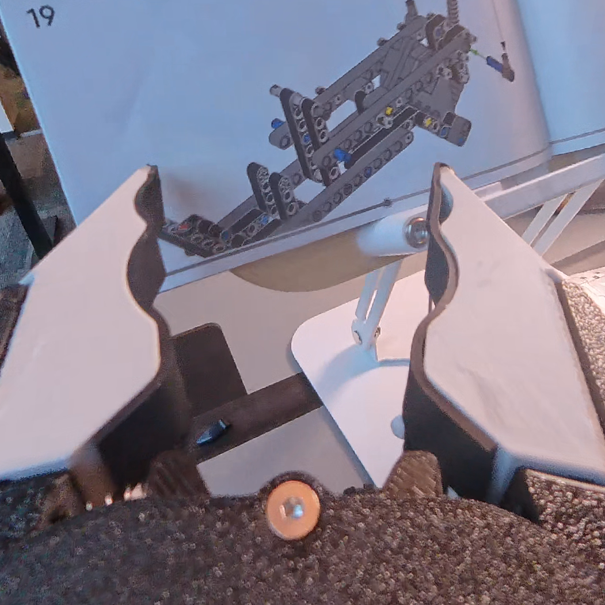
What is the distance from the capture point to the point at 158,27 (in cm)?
13.9

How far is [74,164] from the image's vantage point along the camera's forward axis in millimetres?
146

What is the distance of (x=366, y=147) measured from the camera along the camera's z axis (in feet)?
0.54

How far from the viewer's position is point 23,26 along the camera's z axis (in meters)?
0.13

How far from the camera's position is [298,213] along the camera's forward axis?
16.4cm

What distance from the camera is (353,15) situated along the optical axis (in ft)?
0.49

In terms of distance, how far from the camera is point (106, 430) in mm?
68

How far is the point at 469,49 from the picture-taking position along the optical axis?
162mm
